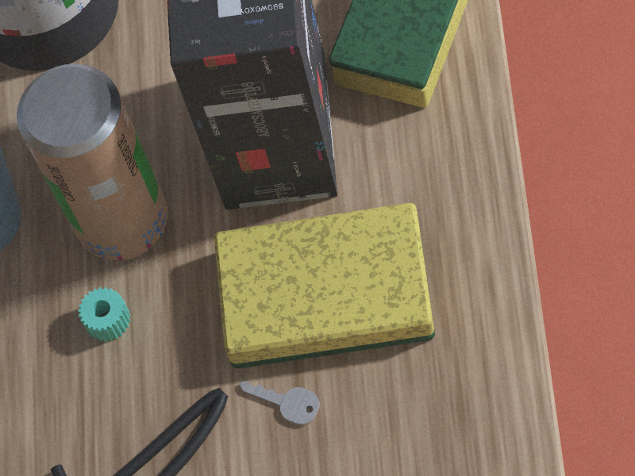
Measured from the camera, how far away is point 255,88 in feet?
3.300

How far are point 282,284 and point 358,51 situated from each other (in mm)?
143

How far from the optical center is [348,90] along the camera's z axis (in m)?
1.149

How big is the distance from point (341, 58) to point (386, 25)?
0.032 m

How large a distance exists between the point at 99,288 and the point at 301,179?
124mm

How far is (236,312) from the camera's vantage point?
1.073 metres

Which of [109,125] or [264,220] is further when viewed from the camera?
[264,220]

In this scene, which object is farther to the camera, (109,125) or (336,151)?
(336,151)

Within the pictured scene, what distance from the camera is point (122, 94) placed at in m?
1.166

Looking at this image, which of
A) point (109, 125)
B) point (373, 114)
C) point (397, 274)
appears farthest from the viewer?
point (373, 114)

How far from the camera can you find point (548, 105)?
194.0 centimetres

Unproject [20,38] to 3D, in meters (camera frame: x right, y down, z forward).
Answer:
(-0.168, -0.113, 1.146)

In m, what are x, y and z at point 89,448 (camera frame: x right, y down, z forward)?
(-0.121, 0.112, 1.077)

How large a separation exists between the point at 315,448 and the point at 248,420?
0.039m

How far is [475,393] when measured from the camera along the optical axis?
1064 millimetres

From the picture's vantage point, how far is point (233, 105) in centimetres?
101.9

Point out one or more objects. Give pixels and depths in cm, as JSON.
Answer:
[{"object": "can", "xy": [93, 161], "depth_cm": 101.3}, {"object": "gear", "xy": [102, 305], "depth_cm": 110.1}]

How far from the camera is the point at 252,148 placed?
1.063 m
